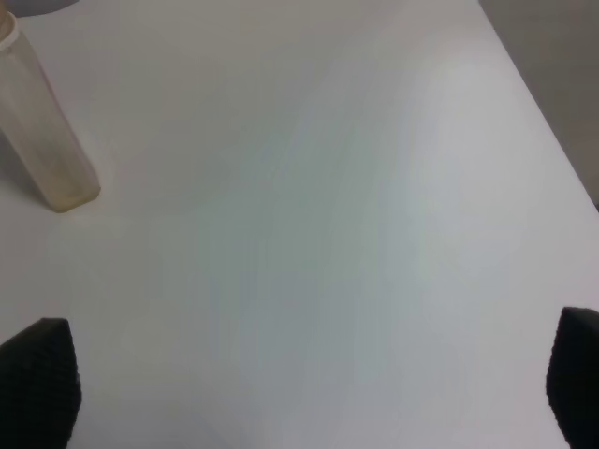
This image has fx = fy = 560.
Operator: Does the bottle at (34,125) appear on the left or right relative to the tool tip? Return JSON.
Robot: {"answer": "left"}
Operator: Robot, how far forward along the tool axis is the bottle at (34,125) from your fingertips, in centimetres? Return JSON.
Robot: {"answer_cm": 33.7}
